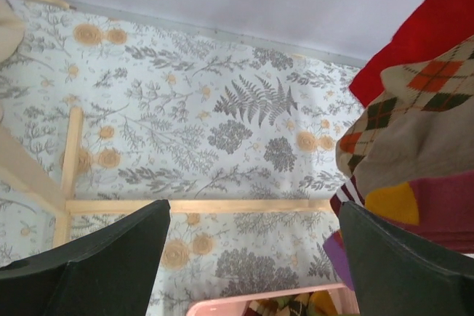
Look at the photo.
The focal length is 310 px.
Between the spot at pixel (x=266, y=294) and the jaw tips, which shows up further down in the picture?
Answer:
the spot at pixel (x=266, y=294)
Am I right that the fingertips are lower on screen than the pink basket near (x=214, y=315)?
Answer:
no
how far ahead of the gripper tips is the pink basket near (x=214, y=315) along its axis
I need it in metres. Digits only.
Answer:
0.03
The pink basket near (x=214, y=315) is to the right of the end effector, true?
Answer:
no
